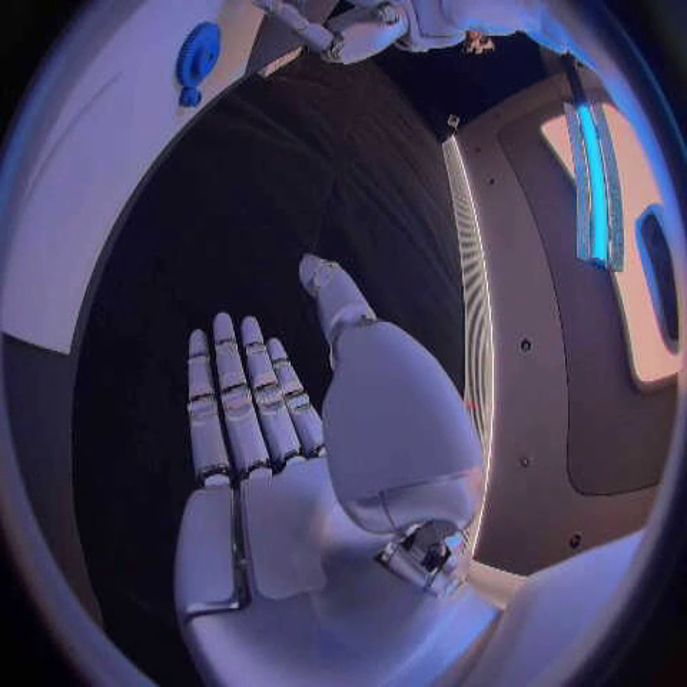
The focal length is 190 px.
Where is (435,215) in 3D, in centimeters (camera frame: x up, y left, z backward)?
(84.0, -79.4, -134.8)

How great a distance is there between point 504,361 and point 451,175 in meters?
1.788

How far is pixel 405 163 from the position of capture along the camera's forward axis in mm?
1156

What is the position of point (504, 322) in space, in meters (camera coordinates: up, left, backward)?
(0.133, -1.380, -1.268)

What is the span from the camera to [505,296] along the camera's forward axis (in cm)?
126.7

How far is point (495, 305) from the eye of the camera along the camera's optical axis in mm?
1342

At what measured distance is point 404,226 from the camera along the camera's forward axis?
1.038 metres

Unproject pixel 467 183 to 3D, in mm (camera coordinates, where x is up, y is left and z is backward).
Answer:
(1412, -1419, -1592)

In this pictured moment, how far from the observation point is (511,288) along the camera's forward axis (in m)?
1.227

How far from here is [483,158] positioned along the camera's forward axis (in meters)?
1.408

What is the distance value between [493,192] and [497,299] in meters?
0.928

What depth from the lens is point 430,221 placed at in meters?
1.262

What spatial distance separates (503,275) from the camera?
4.253 feet

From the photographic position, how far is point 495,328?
1.328m
